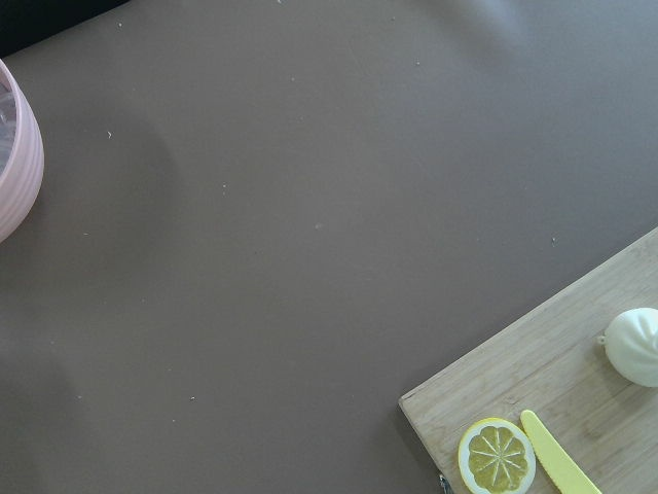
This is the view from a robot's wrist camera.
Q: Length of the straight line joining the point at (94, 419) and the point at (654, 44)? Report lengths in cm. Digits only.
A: 62.9
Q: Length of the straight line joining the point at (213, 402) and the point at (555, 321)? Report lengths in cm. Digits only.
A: 28.6
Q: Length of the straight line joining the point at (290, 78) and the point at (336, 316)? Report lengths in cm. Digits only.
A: 23.6
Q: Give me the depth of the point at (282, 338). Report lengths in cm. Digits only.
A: 40.0
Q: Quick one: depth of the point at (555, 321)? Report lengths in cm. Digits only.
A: 39.1
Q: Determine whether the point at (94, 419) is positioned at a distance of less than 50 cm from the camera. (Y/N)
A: Y.
